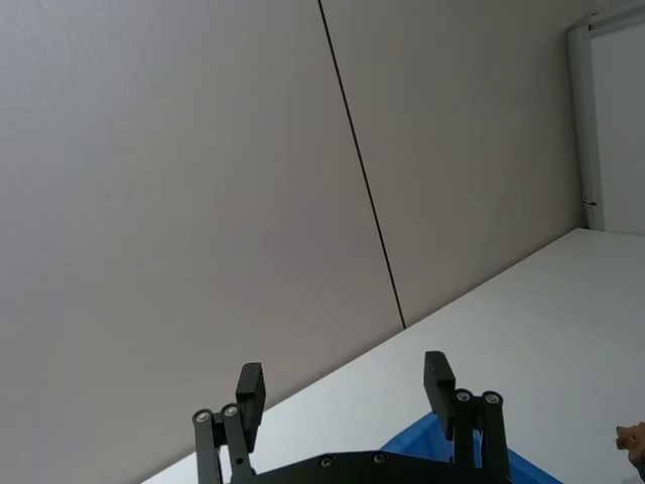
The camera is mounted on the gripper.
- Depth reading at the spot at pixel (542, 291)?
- 594 millimeters.
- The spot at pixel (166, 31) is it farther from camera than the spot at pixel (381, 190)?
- No.
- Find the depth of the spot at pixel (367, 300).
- 580 millimeters.
